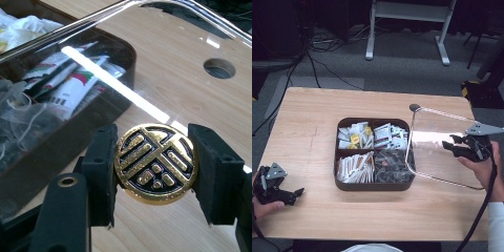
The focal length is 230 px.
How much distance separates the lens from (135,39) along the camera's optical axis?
1.289 ft

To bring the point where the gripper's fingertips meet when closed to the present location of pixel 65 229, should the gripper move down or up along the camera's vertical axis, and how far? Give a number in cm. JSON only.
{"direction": "down", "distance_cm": 1.7}

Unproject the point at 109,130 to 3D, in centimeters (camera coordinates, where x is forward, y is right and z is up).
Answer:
(9.8, -0.7, -0.2)

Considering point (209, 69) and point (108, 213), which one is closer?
point (108, 213)

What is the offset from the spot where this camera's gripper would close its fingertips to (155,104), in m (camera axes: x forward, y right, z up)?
(0.190, 0.028, 0.035)

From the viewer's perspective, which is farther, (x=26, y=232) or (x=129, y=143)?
(x=129, y=143)

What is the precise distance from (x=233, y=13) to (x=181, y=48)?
1.685m

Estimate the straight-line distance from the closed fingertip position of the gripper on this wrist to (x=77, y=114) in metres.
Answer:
0.114

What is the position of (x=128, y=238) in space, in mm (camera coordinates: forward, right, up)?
(204, 2, -101)

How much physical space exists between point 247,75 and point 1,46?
34.5cm

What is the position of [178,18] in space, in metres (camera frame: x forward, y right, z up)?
(0.438, 0.101, 0.209)

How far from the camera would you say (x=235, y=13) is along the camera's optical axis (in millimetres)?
1717

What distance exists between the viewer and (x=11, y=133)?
209 mm

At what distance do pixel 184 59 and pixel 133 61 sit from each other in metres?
0.141

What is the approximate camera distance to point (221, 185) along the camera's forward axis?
7.2cm

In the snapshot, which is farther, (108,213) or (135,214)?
(135,214)

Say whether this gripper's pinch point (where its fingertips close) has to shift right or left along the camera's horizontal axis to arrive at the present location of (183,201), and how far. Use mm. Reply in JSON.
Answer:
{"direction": "right", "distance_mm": 45}

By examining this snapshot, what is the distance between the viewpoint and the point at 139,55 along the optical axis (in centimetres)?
36.6

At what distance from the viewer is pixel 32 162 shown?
19.3 centimetres

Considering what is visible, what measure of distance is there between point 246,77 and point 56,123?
28.6 cm

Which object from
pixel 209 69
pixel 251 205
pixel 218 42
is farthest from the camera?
pixel 218 42

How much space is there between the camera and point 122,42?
279 millimetres

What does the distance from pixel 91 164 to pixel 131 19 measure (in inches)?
16.50

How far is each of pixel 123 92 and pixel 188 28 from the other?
23.7 cm

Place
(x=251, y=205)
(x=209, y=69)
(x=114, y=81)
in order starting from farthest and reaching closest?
(x=209, y=69) → (x=114, y=81) → (x=251, y=205)

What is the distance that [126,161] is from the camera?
0.296 ft

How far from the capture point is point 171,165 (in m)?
0.088
